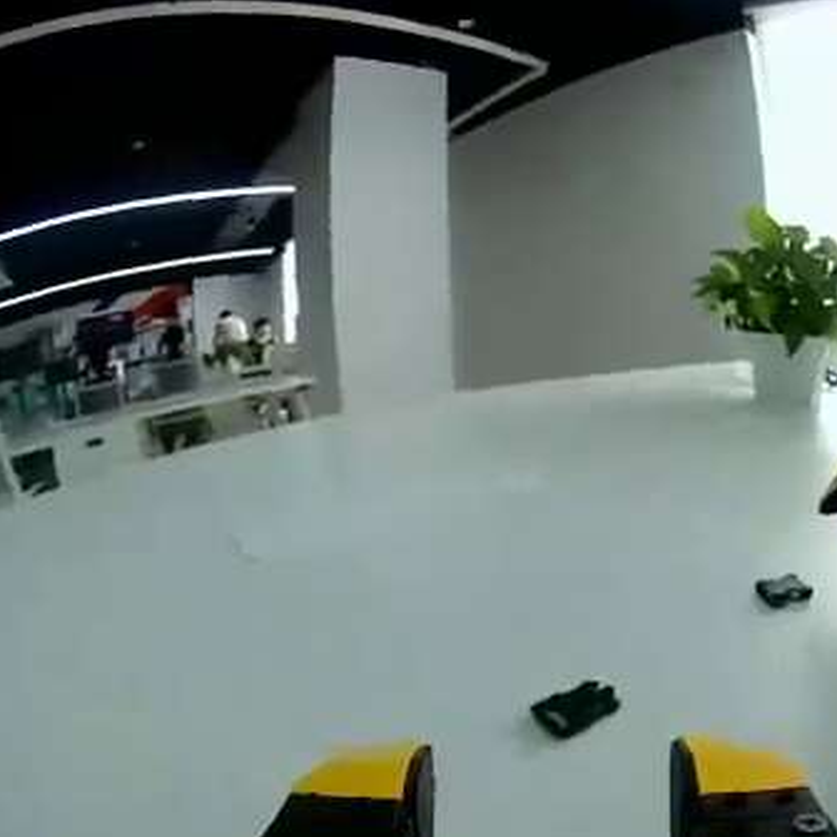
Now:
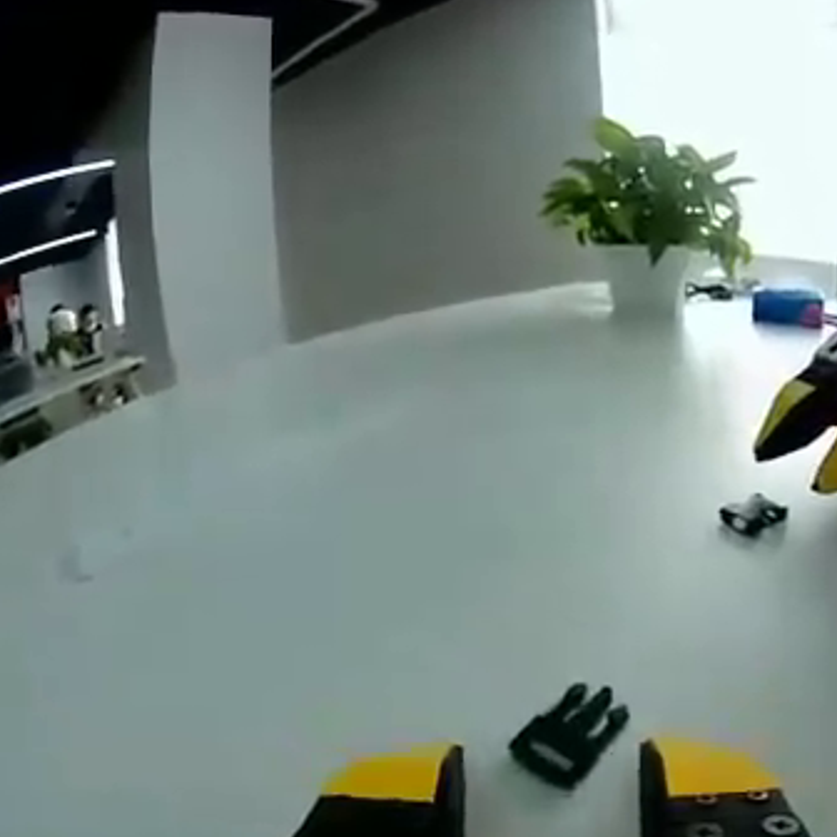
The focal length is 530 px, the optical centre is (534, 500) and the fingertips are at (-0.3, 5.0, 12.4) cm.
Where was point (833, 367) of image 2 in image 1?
out of view
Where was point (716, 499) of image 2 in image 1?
[767, 571]
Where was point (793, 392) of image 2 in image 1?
out of view
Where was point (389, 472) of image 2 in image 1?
[508, 515]
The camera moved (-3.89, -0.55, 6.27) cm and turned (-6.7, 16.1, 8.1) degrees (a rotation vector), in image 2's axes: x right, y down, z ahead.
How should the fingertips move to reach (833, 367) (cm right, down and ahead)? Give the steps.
Same point in image 1: out of view, so can't triangulate
Estimated depth ≈ 23.1 cm
Right of the camera ≈ 15.1 cm
Down from the camera ≈ -6.7 cm
Offset = (right, down, depth) - fingertips = (15.1, -6.7, 23.1) - (-0.3, 5.0, 12.4) = (15.4, -11.7, 10.7) cm
Between the fingers? no
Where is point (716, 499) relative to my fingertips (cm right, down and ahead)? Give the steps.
Same point in image 1: (767, 571)
Lens distortion: too large to triangulate
Estimated depth ≈ 24.7 cm
Right of the camera ≈ 8.8 cm
Down from the camera ≈ -0.1 cm
Offset = (right, down, depth) - fingertips = (8.8, -0.1, 24.7) - (-0.3, 5.0, 12.4) = (9.1, -5.1, 12.3) cm
Between the fingers? no
